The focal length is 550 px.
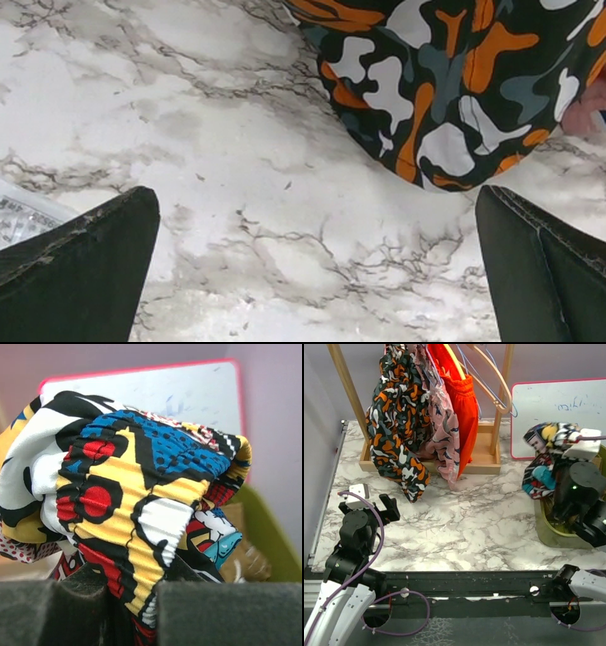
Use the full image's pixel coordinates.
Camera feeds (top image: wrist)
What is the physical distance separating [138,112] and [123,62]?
0.040m

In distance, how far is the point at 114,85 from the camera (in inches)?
14.35

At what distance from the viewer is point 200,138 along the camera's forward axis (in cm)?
36.0

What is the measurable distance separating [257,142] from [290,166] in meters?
0.027

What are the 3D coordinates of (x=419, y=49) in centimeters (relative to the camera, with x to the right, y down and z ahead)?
(5.4, -5.7, 24.7)

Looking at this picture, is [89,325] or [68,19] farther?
[68,19]

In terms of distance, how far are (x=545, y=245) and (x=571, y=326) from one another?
16mm

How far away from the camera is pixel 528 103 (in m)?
0.192

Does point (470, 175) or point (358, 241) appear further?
point (358, 241)

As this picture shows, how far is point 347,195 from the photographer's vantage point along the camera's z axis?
14.15 inches

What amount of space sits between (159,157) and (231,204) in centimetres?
5.4

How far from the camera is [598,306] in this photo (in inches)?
3.13

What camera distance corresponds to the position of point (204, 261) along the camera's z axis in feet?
1.090

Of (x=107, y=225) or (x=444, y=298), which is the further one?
(x=444, y=298)

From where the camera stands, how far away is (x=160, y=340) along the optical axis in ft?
1.030

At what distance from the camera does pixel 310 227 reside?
1.142 feet

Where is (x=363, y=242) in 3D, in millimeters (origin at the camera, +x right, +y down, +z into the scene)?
(39, 45, 350)

